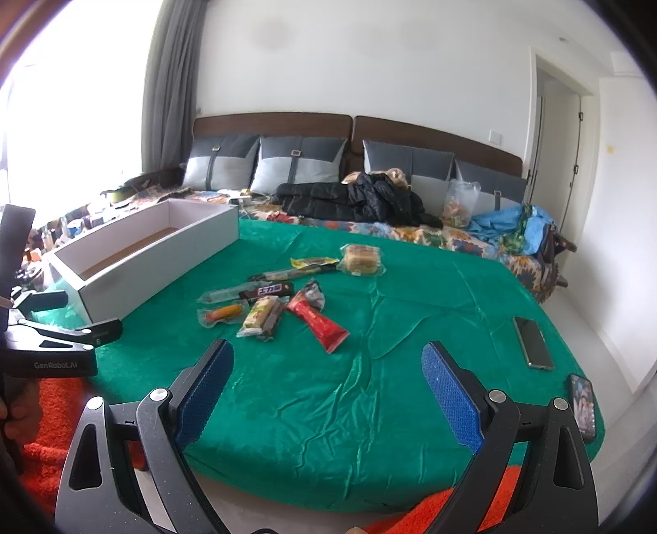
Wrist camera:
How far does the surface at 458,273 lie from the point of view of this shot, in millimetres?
Somewhere near 635 millimetres.

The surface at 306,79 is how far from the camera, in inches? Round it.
56 inches, roughly.

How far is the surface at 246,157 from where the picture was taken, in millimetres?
That's 1539 millimetres.

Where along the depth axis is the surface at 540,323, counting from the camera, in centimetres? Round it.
Roughly 44 centimetres from the viewpoint.

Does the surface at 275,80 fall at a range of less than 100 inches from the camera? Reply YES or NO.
YES.

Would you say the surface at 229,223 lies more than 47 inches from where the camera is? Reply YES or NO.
NO.

